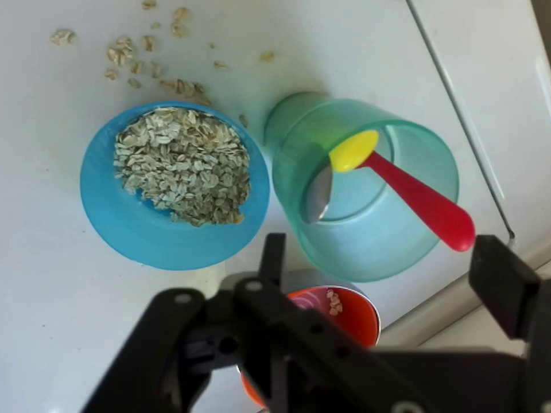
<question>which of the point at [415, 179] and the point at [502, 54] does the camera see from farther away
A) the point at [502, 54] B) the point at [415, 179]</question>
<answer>A</answer>
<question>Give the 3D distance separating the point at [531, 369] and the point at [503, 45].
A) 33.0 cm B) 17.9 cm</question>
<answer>A</answer>
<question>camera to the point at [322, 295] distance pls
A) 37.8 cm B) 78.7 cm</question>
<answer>A</answer>
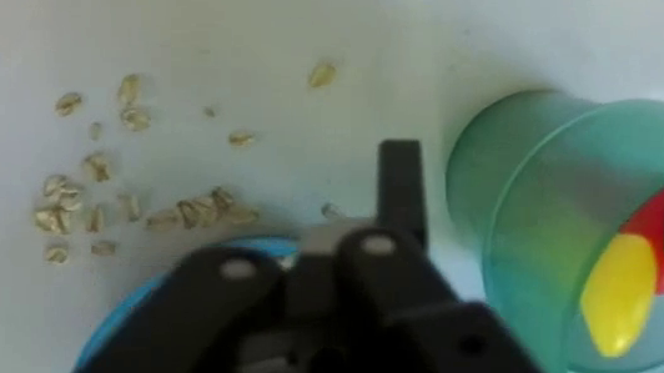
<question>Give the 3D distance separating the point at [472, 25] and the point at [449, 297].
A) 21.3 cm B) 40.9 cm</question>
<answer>A</answer>
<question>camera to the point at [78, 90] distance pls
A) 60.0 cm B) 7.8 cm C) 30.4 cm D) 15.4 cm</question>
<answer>C</answer>
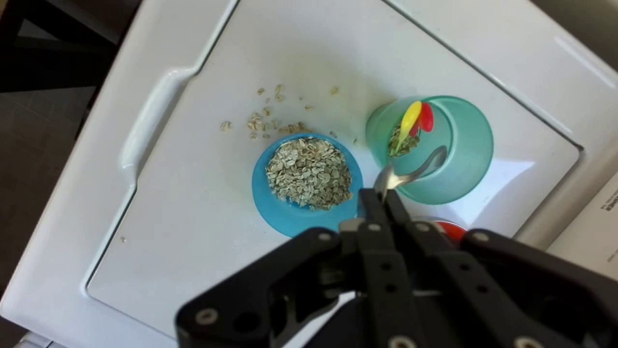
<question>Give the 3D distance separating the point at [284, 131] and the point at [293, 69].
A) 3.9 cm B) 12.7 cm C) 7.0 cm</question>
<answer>C</answer>
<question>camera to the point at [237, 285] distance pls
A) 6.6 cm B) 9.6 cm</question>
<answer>B</answer>
